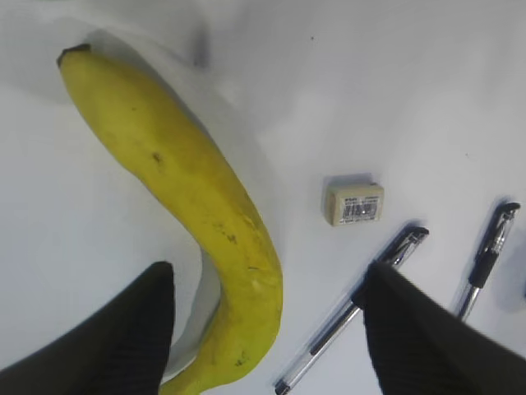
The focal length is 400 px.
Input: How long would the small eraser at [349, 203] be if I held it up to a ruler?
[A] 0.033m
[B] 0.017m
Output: A
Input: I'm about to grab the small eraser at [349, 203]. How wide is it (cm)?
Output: 2.1cm
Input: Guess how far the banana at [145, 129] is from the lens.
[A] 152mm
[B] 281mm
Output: A
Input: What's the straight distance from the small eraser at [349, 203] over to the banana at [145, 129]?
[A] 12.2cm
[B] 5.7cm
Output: A
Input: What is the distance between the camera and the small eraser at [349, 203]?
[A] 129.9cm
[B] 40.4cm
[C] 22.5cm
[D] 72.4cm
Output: C
